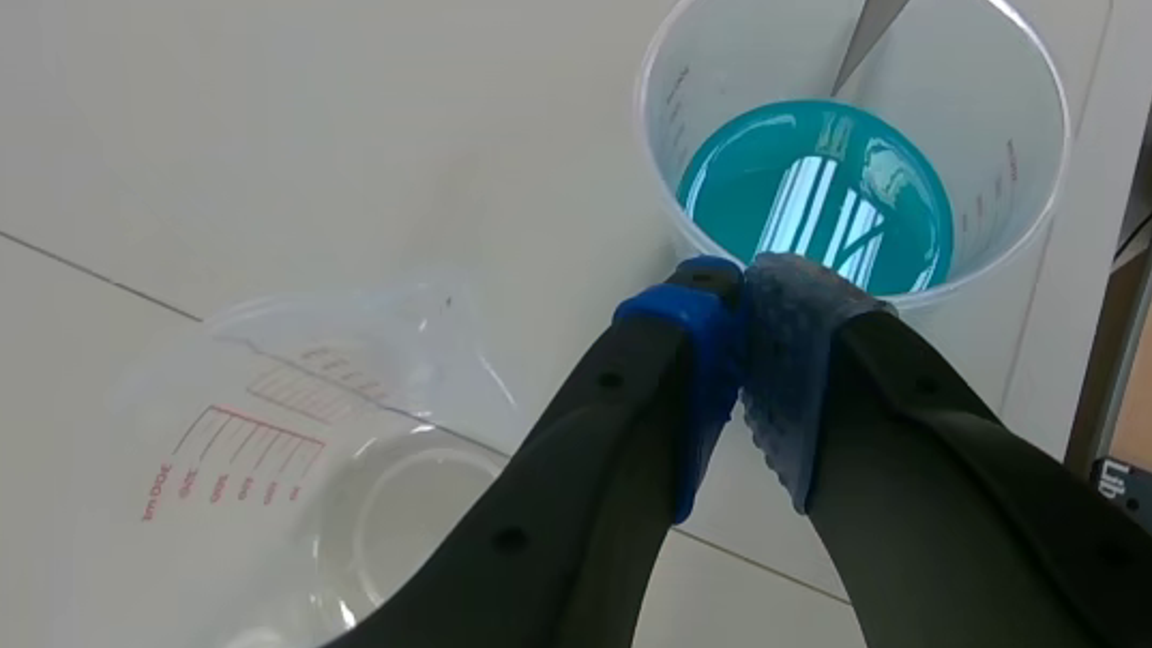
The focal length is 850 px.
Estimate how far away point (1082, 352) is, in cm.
24.7
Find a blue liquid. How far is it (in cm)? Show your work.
Position in the image: (814, 179)
Edges: (694, 158), (951, 221)
Size in the image = √((951 - 694)² + (221 - 158)²) = 265 px
Physical size ≈ 7.3 cm
Depth = focal length · physical size / size in the image = 850 · 7.3 / 265 = 23.4 cm
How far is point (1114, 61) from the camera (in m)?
0.28
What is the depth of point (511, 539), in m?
0.07
